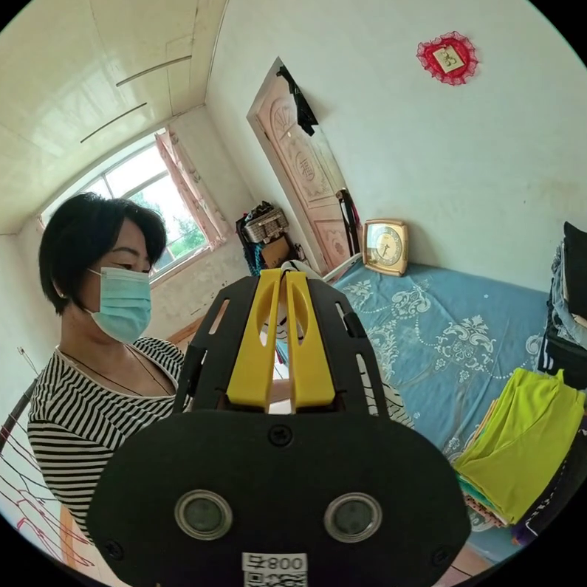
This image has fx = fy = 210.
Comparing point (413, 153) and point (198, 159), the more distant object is point (198, 159).
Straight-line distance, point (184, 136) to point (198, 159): 0.56 meters.
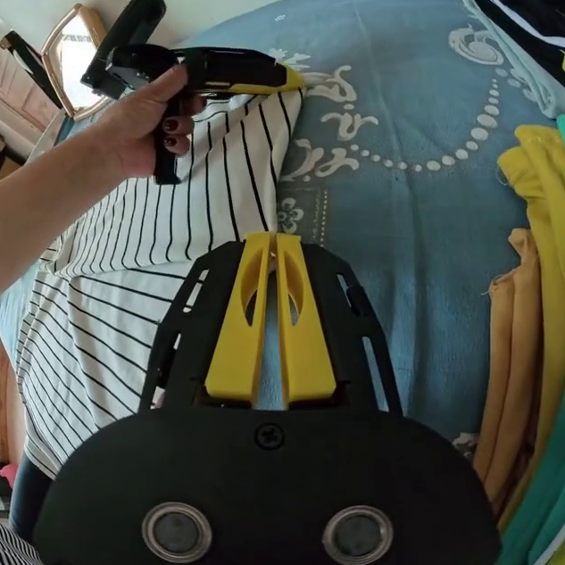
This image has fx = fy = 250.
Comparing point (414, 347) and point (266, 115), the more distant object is point (266, 115).
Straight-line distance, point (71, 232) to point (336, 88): 0.53 meters.
